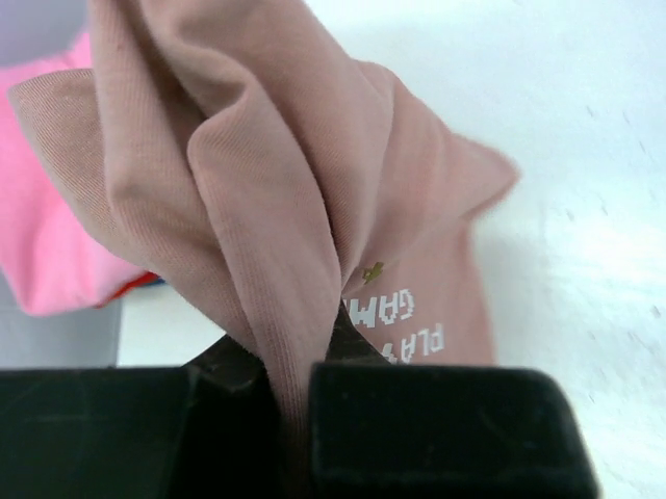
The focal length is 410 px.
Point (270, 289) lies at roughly 8.7 cm from the camera.
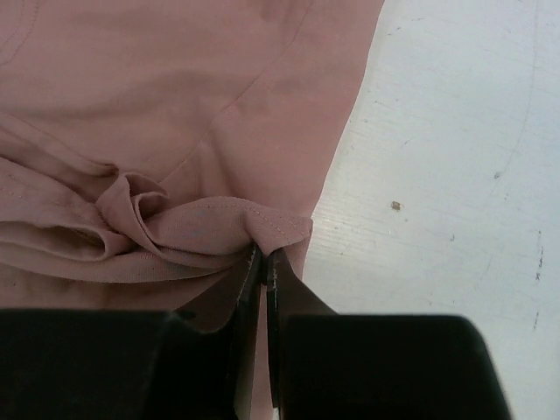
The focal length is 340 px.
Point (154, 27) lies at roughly 17.3 cm from the camera.
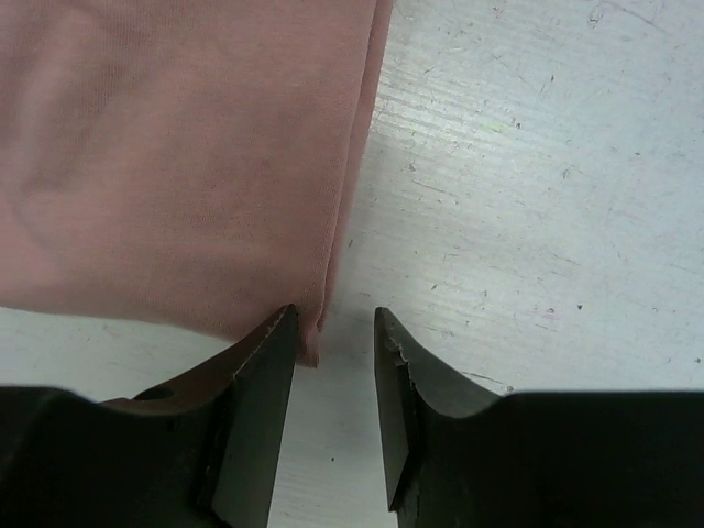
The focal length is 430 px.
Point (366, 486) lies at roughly 18.0 cm from the camera.
